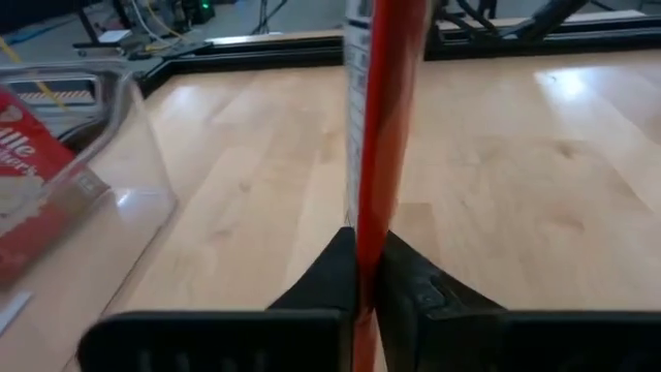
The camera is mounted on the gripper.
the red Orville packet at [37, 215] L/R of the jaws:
left
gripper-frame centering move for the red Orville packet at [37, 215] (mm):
216 left, 40 down
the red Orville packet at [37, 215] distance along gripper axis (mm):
113
